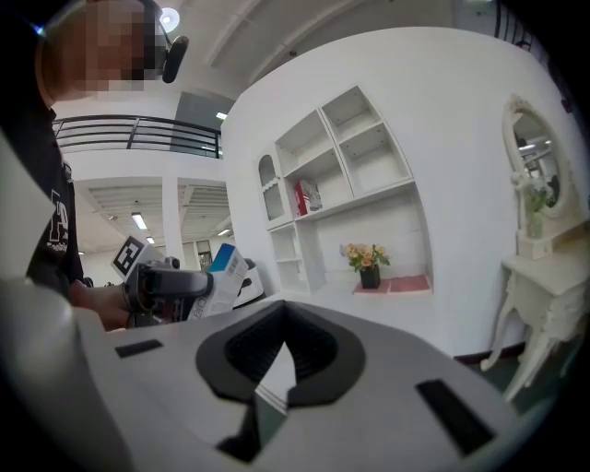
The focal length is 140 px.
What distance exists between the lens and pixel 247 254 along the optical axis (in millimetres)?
1820

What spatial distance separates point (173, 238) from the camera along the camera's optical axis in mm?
1443

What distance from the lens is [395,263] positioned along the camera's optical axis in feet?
2.342

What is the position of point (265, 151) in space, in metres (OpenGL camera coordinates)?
(-0.195, 0.670, -1.013)

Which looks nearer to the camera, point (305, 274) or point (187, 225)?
point (305, 274)

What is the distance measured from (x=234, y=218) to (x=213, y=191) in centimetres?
99.4

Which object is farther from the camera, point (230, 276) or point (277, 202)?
point (277, 202)

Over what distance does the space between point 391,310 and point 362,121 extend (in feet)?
3.675

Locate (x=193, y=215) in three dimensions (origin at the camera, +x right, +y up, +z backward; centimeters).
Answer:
(-263.3, 54.3, -336.4)

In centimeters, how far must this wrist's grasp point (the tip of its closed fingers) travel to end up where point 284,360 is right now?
59.3

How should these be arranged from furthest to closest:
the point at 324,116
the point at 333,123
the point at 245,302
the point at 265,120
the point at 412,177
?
the point at 265,120, the point at 245,302, the point at 333,123, the point at 324,116, the point at 412,177

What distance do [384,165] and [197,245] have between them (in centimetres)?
758.8

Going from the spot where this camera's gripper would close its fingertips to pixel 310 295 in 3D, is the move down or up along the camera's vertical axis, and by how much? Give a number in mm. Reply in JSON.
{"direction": "down", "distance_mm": 345}

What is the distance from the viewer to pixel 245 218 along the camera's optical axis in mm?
1750

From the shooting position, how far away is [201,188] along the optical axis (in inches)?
86.00

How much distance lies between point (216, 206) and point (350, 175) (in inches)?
133.26

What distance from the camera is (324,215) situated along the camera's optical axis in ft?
3.001

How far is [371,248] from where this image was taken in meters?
0.606

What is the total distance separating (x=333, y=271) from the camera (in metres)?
1.002

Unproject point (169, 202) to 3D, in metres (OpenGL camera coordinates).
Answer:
(-1.561, 0.426, -1.458)

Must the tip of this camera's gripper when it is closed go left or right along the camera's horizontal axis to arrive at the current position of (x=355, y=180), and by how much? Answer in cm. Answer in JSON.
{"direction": "right", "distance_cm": 37.1}

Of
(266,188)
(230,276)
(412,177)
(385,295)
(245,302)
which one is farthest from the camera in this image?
(245,302)

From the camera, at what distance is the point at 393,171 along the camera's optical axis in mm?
674

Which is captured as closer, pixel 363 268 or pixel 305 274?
pixel 363 268

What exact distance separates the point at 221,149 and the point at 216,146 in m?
0.155

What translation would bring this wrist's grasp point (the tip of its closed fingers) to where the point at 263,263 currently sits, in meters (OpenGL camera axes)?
(-0.298, -0.276, -1.487)

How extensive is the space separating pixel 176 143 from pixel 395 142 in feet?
9.821
